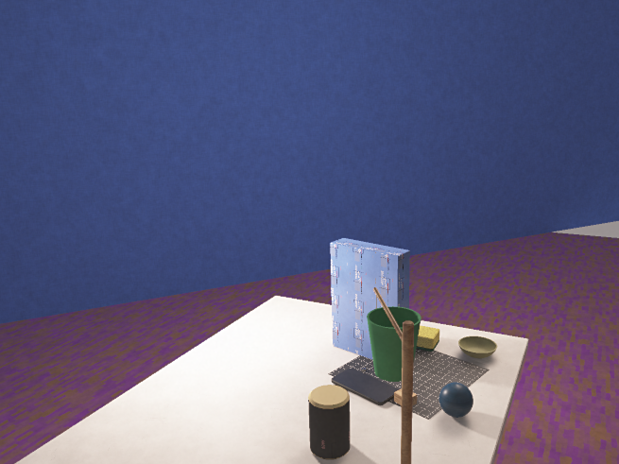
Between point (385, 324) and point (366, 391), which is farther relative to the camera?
point (366, 391)

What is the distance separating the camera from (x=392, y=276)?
1206 millimetres

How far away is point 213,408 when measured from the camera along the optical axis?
1.125 meters

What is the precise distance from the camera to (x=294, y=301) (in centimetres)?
167.7

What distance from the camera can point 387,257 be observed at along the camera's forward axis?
1.203 m

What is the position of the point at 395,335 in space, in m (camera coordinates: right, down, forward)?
(0.132, 0.159, 0.818)

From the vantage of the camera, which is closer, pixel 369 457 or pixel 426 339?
pixel 369 457

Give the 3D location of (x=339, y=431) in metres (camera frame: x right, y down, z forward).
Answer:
(0.053, 0.350, 0.940)

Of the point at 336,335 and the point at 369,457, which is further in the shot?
the point at 336,335

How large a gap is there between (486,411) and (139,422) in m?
0.697

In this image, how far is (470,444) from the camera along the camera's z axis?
0.978 m

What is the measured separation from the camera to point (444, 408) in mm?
1047

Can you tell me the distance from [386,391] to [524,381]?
1757 mm

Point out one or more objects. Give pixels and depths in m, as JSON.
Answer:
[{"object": "phone", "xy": [365, 386], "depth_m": 1.165}, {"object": "can", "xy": [329, 421], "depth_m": 0.930}, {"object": "bowl", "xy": [477, 346], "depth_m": 1.332}, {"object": "ball", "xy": [455, 400], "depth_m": 1.031}]

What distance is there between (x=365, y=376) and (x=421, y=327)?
25.2 cm

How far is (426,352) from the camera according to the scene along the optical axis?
4.335 feet

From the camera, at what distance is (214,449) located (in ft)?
3.271

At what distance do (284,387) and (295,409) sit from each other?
0.089 m
